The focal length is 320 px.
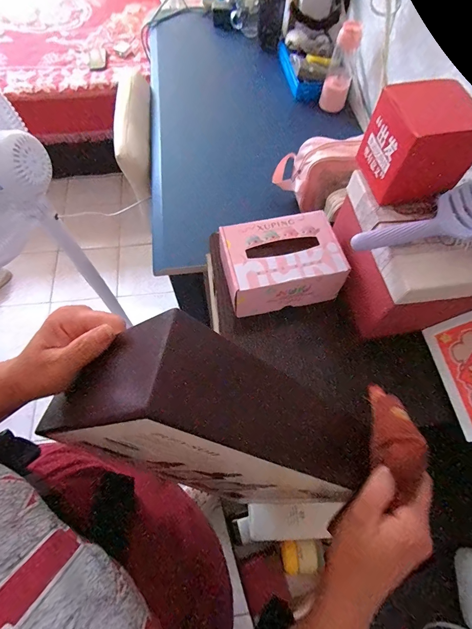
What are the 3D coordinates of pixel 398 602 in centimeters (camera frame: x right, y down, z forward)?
(25.4, 45.2, 49.8)

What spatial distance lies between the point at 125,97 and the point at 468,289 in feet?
3.358

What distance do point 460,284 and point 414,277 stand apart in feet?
0.182

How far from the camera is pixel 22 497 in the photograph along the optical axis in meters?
0.200

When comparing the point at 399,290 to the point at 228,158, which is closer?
the point at 399,290

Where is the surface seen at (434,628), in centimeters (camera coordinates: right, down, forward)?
(29.3, 46.3, 46.7)

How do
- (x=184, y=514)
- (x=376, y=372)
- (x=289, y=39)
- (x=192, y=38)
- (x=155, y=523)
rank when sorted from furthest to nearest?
1. (x=192, y=38)
2. (x=289, y=39)
3. (x=376, y=372)
4. (x=184, y=514)
5. (x=155, y=523)

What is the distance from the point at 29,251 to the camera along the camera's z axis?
1.707 metres

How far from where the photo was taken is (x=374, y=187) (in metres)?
0.445

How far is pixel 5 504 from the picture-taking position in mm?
188

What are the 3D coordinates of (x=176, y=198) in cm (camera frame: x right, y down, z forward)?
(-23.0, -45.1, 123.3)

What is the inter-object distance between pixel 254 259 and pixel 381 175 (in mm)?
207

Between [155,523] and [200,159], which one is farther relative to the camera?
[200,159]

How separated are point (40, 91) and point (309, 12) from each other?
4.343 ft

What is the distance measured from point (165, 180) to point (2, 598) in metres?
1.241

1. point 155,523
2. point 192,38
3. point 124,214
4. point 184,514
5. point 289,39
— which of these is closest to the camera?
point 155,523

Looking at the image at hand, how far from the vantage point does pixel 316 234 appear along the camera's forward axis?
521 millimetres

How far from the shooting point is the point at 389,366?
572mm

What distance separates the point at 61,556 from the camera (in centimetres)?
18.4

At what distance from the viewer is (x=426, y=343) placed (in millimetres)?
533

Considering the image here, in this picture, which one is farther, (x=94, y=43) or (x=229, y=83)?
(x=94, y=43)

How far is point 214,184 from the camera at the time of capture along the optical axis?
1229mm

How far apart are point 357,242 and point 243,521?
45.2 centimetres
